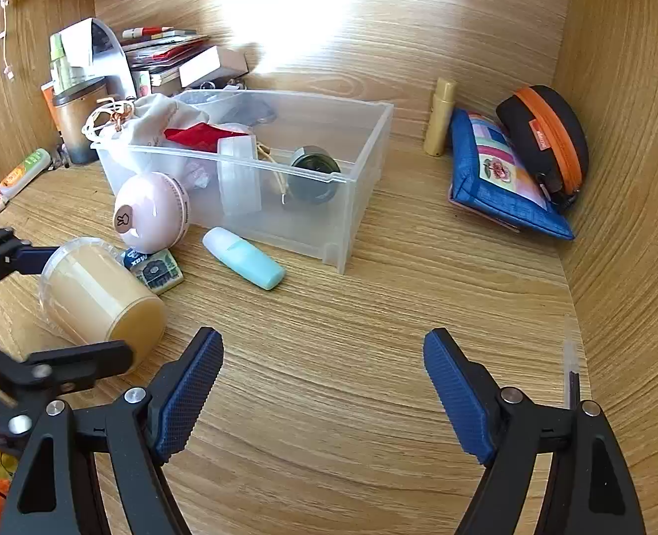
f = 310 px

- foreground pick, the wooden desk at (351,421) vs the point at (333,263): the wooden desk at (351,421)
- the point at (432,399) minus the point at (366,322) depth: -3.5 cm
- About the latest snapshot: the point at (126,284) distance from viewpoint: 13.9 cm
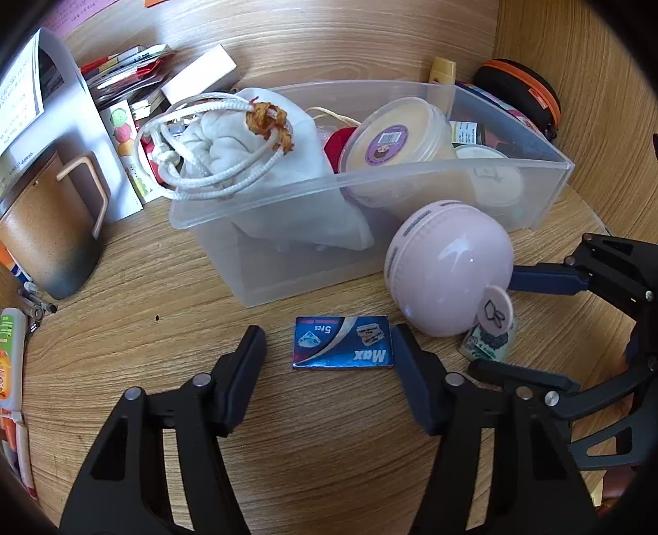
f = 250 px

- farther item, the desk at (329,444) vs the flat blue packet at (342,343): the flat blue packet
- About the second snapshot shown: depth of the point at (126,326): 12.3 cm
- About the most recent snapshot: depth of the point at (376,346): 11.7 cm
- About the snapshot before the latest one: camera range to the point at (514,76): 28.2 cm
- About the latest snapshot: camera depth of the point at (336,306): 13.6 cm
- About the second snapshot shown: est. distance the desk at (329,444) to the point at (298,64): 36.4 cm
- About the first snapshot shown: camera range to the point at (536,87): 22.7 cm
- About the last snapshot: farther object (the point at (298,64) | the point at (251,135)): the point at (298,64)
